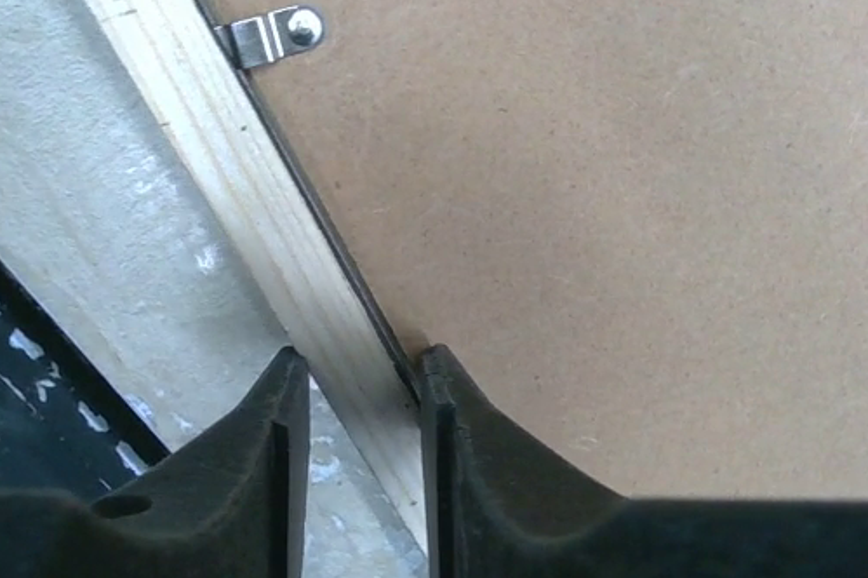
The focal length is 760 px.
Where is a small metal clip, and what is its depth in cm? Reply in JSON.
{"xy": [275, 35], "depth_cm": 13.1}
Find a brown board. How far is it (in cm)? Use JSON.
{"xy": [684, 114], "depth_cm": 14.1}
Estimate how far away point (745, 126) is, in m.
0.142
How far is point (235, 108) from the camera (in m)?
0.130
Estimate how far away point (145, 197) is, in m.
0.145
